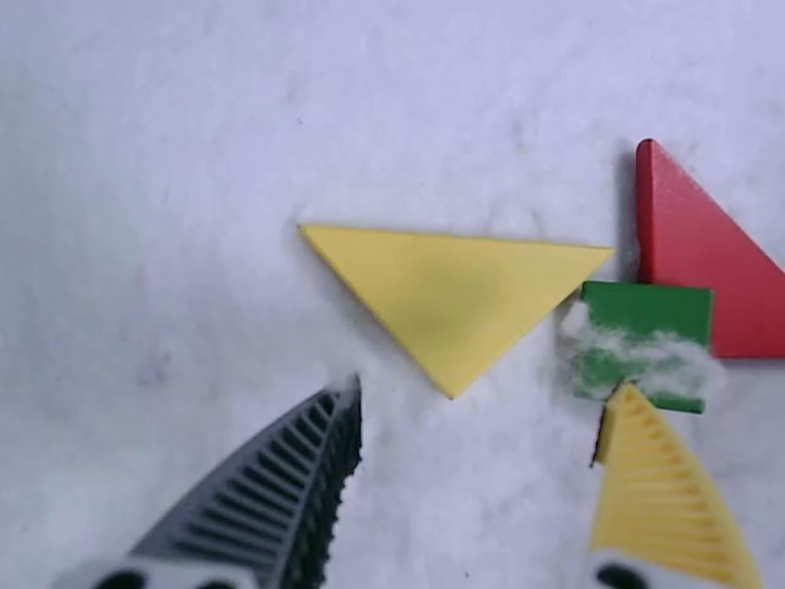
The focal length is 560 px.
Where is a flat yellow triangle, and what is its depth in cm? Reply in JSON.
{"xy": [455, 295], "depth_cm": 14.8}
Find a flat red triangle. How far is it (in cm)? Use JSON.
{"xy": [699, 270], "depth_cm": 15.6}
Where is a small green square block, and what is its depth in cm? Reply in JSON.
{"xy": [644, 338], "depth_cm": 14.8}
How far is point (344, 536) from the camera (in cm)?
15.5
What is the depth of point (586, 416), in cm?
16.1
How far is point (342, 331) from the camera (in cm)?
15.4
